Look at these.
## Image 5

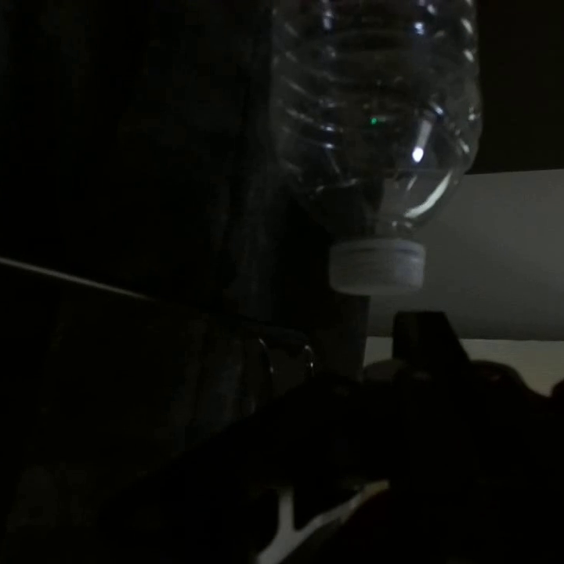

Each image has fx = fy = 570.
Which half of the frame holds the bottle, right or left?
right
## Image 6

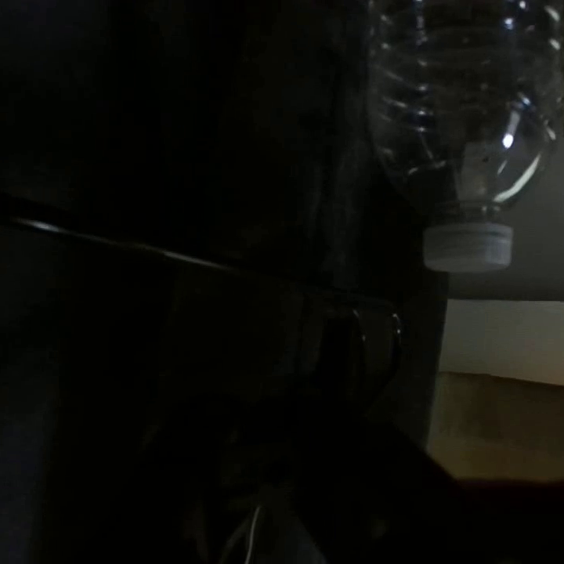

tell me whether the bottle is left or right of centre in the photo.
right
